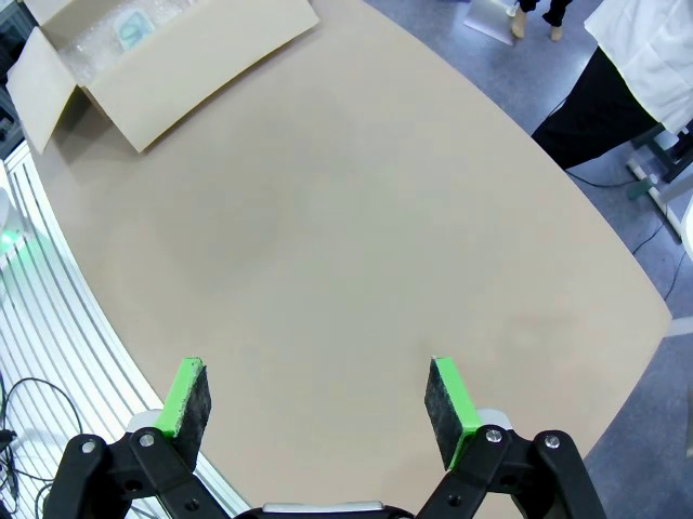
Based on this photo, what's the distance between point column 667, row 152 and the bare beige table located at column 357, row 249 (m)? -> 1.95 meters.
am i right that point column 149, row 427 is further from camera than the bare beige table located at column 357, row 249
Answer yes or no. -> No.
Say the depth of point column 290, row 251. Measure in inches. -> 17 inches.
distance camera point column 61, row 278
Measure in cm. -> 46 centimeters.
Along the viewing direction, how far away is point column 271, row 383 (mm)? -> 410 millimeters.
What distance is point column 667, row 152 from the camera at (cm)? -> 141 centimeters.
